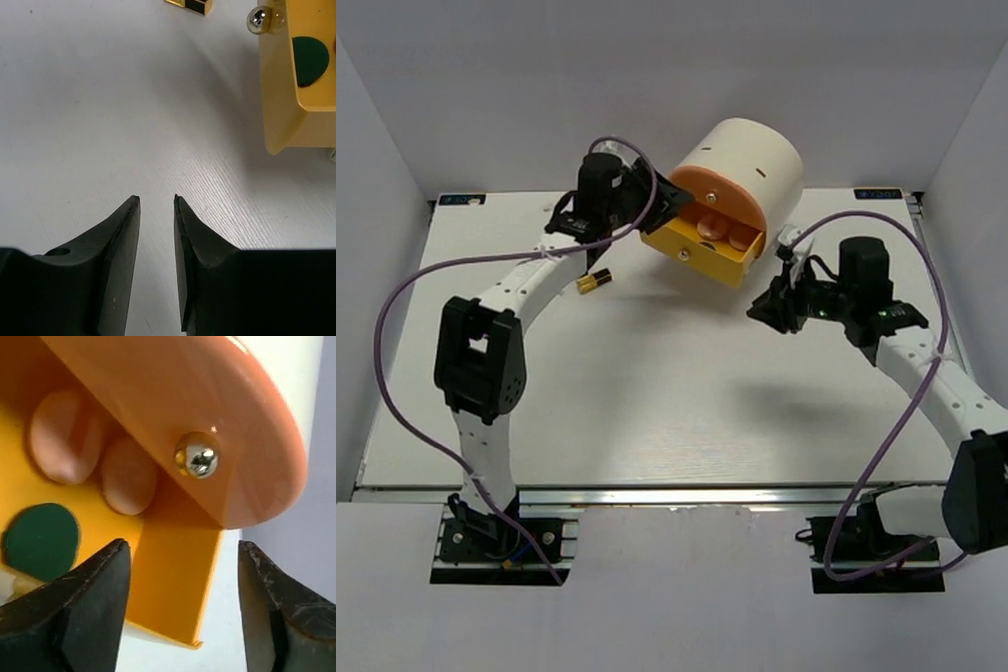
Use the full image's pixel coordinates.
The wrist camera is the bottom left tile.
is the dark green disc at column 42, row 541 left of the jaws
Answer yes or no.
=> Yes
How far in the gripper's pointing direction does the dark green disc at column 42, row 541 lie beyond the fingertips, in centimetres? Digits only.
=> 5.1
